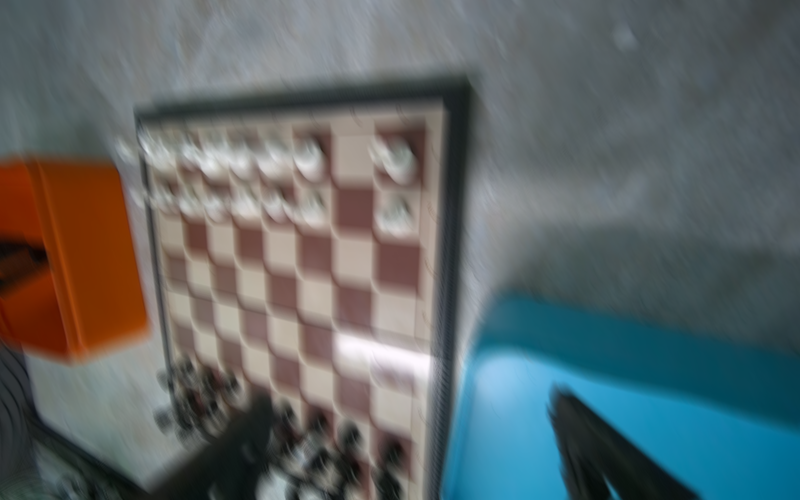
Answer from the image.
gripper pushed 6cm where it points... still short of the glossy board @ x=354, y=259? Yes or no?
yes

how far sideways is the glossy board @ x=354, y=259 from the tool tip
The left/right gap between the gripper fingers and the glossy board @ x=354, y=259 measures 3.5cm left.

